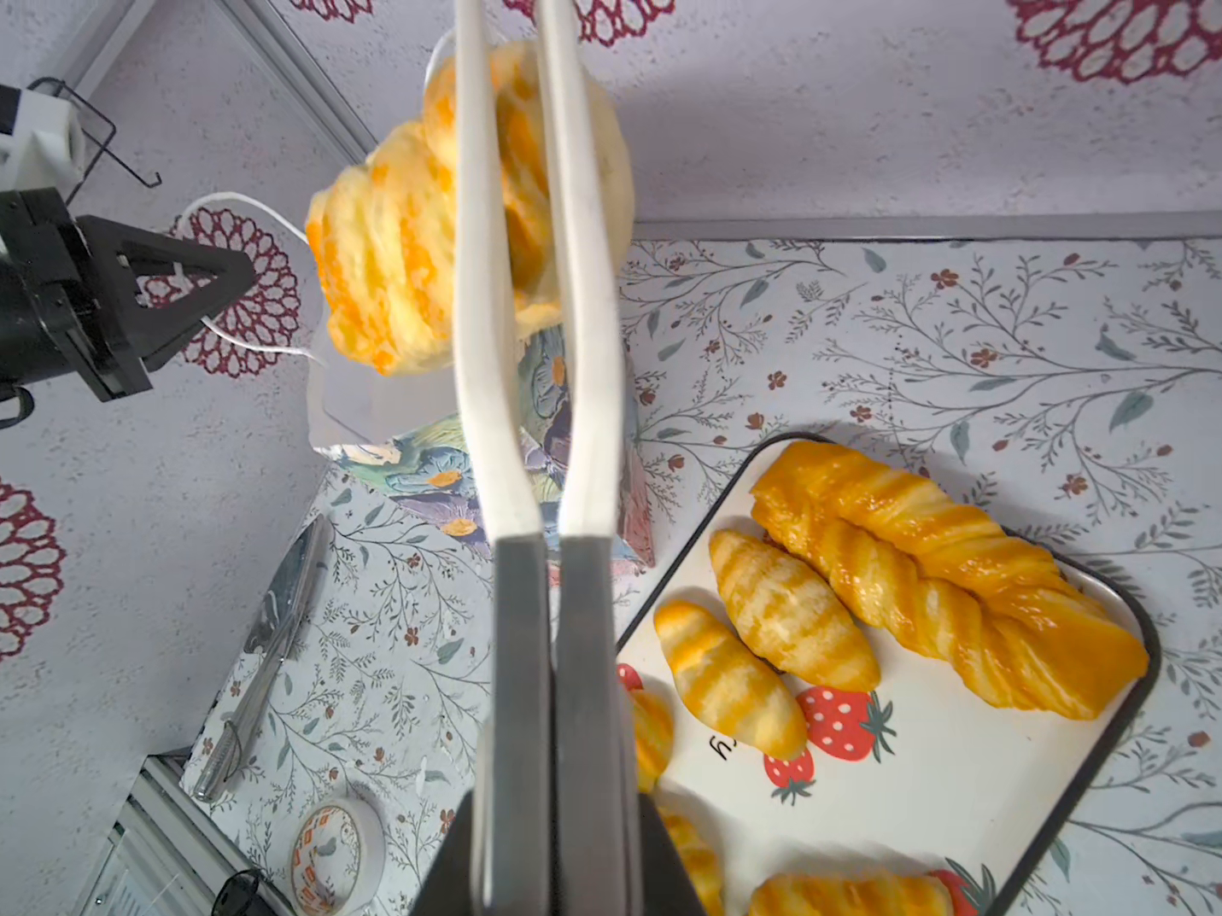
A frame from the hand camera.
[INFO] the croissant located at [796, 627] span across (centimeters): 6.5
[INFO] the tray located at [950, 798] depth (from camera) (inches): 13.9
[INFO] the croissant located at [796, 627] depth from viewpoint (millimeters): 385
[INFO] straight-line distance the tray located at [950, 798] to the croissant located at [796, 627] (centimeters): 12.7
